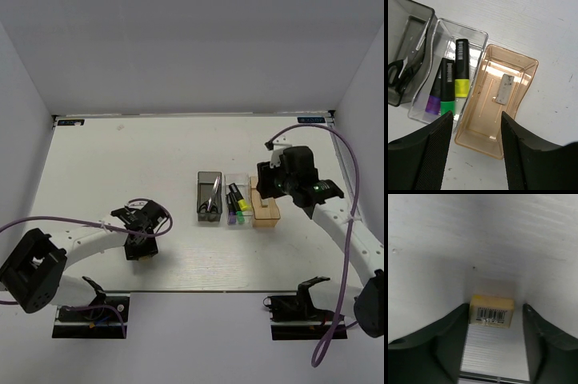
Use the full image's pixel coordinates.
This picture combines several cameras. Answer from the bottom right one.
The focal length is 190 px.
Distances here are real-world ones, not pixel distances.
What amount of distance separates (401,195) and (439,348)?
0.087m

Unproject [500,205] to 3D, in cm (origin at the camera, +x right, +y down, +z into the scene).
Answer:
(1.0, -4.8, 10.5)

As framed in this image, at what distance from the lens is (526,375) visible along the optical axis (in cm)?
20.5

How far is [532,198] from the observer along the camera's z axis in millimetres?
101

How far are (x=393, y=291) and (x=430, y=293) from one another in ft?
0.095

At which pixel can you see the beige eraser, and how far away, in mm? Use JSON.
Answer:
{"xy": [492, 310], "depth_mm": 136}

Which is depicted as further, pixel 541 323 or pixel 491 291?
pixel 491 291

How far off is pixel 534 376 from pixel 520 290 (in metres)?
0.066

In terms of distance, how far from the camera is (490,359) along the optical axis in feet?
0.628

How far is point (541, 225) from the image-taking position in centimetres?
10.8

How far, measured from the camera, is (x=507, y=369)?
0.655ft

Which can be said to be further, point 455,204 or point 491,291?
point 491,291

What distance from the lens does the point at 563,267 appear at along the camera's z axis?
0.123 metres

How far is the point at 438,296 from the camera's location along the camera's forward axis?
14.9cm

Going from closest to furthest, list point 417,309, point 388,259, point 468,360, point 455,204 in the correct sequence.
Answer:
point 455,204 → point 388,259 → point 417,309 → point 468,360

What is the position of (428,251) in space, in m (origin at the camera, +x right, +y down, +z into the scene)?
(-0.036, -0.025, 0.127)

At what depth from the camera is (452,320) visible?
10.8 centimetres

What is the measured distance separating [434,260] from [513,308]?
0.066 meters
